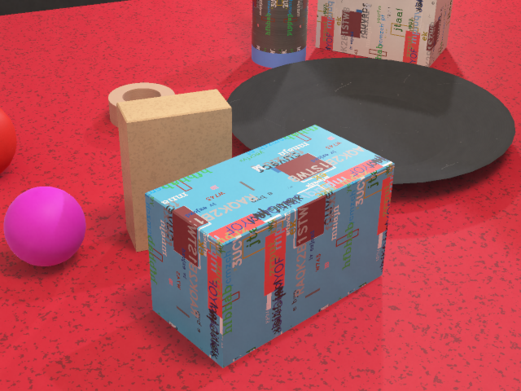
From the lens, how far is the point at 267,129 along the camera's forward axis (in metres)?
0.663

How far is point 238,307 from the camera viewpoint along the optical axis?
429 millimetres

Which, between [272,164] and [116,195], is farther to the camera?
[116,195]

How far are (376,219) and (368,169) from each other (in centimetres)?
3.5

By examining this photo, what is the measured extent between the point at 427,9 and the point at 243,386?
0.465 metres

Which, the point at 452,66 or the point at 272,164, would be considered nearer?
the point at 272,164

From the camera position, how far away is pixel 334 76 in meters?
0.751

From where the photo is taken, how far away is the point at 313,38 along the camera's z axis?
86.6 centimetres

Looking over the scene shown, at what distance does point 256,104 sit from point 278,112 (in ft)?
0.066

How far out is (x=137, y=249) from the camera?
53.1 centimetres

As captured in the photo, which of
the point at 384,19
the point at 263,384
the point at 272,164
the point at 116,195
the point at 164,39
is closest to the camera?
the point at 263,384

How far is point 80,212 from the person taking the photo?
508 mm

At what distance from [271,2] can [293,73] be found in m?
0.073

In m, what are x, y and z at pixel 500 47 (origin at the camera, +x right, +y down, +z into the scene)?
(0.245, -0.151, 0.851)

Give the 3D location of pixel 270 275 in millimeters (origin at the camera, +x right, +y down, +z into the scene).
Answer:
(5, 42, 437)

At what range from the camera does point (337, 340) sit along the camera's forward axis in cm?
46.3

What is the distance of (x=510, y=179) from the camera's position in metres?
0.620

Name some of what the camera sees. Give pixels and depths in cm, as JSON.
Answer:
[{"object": "ball", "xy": [44, 226], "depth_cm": 48.9}, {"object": "plate", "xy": [378, 113], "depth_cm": 70.4}]
